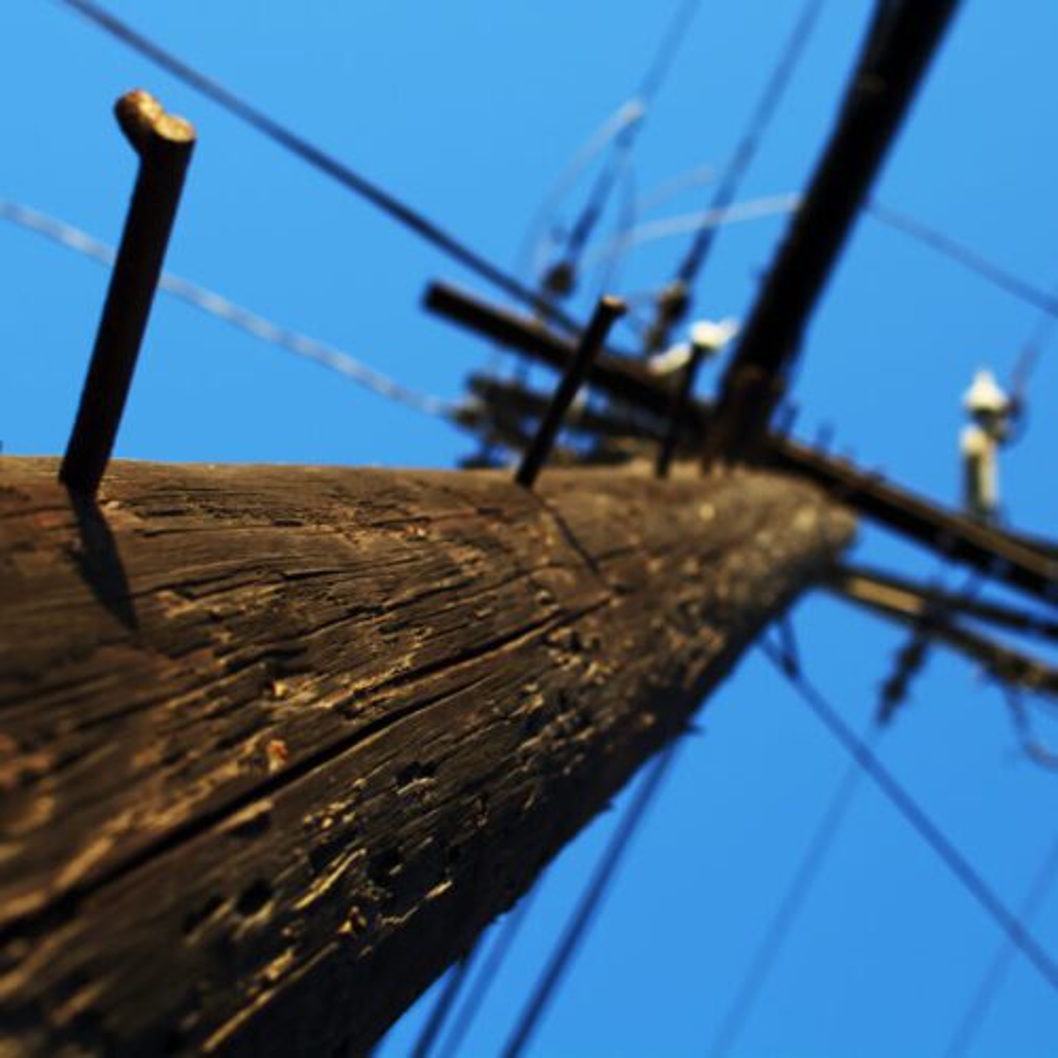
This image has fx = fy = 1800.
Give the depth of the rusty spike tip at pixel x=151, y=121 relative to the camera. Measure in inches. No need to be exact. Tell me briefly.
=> It's about 23 in away.
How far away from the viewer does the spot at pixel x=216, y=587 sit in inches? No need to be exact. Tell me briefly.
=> Around 26 in.
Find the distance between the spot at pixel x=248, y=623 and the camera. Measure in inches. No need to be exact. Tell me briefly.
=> 27 in from the camera.
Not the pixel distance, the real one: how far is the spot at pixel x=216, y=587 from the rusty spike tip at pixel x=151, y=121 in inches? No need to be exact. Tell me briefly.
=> Close to 7 in.
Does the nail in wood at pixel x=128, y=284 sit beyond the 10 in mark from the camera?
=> Yep
